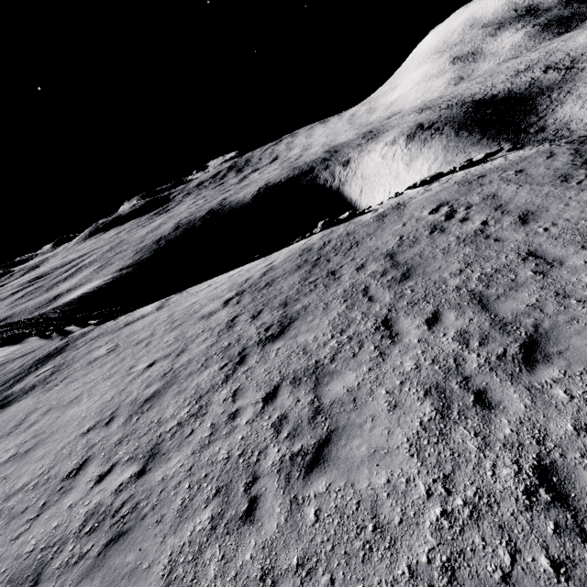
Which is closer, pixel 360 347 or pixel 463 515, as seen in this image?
pixel 463 515

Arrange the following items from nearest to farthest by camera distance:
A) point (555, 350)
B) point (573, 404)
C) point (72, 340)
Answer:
point (573, 404), point (555, 350), point (72, 340)

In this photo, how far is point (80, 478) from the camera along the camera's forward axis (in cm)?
682

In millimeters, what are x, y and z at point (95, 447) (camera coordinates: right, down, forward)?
(-5106, 3969, 7582)

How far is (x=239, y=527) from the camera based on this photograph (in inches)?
178

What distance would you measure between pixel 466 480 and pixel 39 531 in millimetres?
8071

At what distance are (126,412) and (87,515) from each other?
2837mm

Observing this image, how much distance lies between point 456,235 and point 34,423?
15624 mm

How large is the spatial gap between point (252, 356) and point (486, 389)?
18.3 ft

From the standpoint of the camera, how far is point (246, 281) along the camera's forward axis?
14.0 meters

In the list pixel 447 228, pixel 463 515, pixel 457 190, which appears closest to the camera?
pixel 463 515

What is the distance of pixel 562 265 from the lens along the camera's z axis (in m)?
6.68

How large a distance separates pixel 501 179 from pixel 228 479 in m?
15.1

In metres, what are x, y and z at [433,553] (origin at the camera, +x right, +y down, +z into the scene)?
(1.64, 3.05, 3.45)

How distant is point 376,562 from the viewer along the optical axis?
3570mm

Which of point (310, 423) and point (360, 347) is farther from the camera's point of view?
point (360, 347)

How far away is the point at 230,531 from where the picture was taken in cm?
453

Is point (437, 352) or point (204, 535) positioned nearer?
point (204, 535)

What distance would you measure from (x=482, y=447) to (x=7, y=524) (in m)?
9.72

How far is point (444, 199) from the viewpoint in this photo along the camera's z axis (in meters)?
13.2

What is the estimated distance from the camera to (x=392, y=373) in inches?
233

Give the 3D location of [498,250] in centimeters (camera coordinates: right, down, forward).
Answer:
(568, -118, 813)

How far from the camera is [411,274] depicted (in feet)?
28.9
